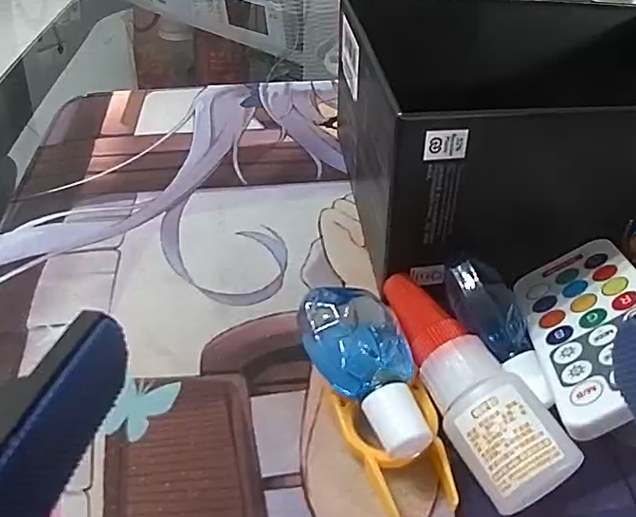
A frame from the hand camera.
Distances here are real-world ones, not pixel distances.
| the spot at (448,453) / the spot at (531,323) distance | 5.1 centimeters |
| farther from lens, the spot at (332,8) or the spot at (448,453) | the spot at (332,8) |
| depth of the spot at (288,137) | 28.9 centimeters |
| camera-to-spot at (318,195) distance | 25.4 centimeters |
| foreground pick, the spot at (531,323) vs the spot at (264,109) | the spot at (531,323) |
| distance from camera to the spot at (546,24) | 25.8 centimeters |
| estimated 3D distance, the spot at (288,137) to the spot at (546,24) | 14.4 centimeters |
